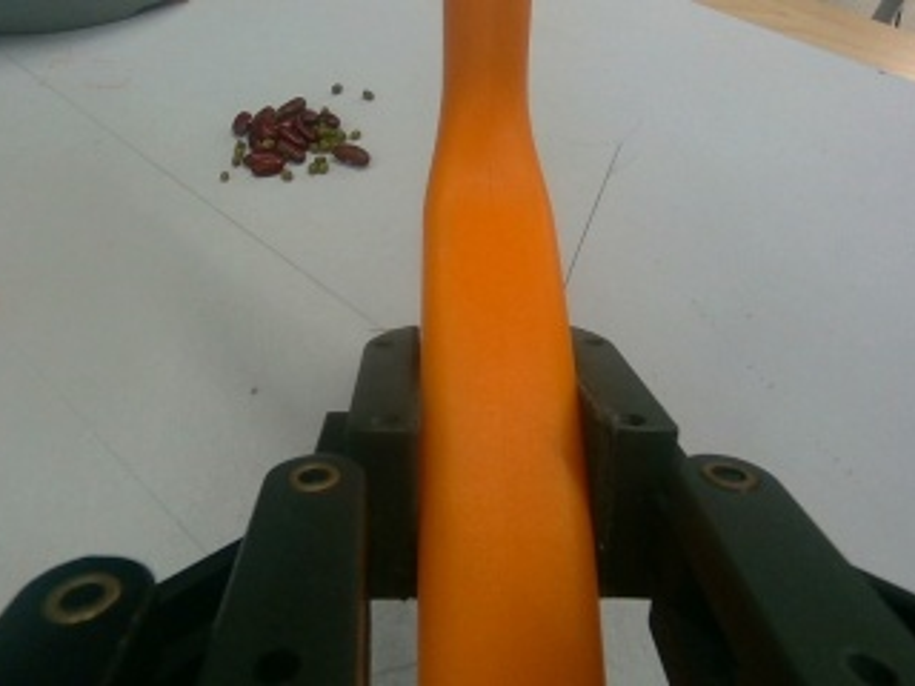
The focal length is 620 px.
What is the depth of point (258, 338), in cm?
22.3
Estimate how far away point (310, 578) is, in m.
0.056
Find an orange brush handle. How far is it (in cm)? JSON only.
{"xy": [510, 627], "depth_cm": 7.1}
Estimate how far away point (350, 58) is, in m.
0.325
